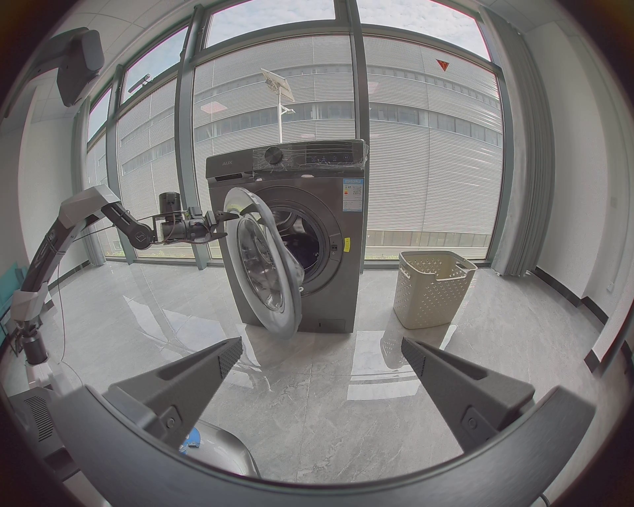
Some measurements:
which nearer the spot at pixel column 344, row 390 vs the spot at pixel column 391, row 297 = the spot at pixel column 344, row 390
the spot at pixel column 185, row 168 depth from viewpoint = 114.8 cm
farther from lens, the spot at pixel column 248, row 117 or the spot at pixel column 308, row 321 = the spot at pixel column 248, row 117
measured depth of the spot at pixel column 354, row 365 = 63.5 cm
the spot at pixel column 348, row 222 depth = 57.9 cm
